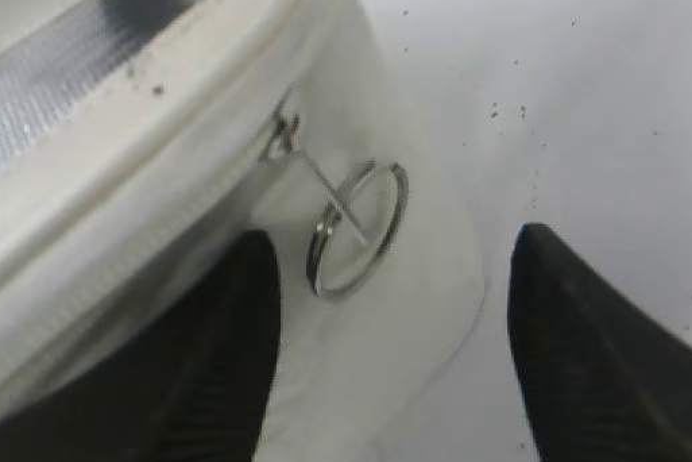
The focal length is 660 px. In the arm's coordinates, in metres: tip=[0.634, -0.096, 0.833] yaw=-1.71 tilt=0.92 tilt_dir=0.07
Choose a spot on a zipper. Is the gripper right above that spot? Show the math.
Zipper: pixel (285, 137)
Spot straight below the gripper: (475, 359)
Error right in the picture ≈ -0.008 m
Error up in the picture ≈ 0.016 m
Picture right, in the arm's axes = (cos(yaw), sin(yaw)) = (cos(-1.71), sin(-1.71)) = (-0.139, -0.990)
Picture up, in the arm's axes = (-sin(yaw), cos(yaw)) = (0.990, -0.139)
Move = error right * picture right + error up * picture up = -0.008 * (-0.139, -0.990) + 0.016 * (0.990, -0.139) = (0.017, 0.006) m
Target = tip + move = (0.634, -0.096) + (0.017, 0.006) = (0.651, -0.090) m
Distance to move = sqrt(0.017^2 + 0.006^2) = 0.018 m
Lined up (within 0.02 m)? 0.018 < 0.02, so yes
